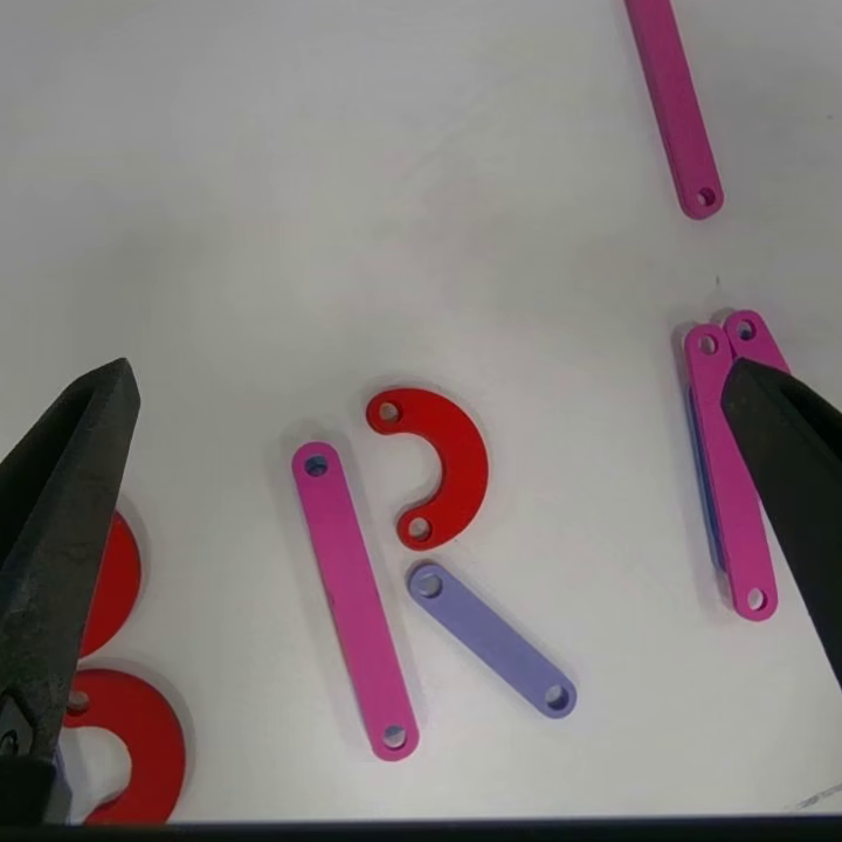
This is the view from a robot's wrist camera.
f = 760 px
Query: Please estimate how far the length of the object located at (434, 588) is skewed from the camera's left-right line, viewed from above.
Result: 41°
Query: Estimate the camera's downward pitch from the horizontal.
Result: 79°
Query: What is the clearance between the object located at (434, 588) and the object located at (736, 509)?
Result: 77 mm
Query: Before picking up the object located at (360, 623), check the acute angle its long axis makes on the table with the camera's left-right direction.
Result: 73°
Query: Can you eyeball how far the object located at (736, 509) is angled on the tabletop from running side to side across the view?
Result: 81°
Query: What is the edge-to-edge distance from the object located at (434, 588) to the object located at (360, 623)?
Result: 14 mm
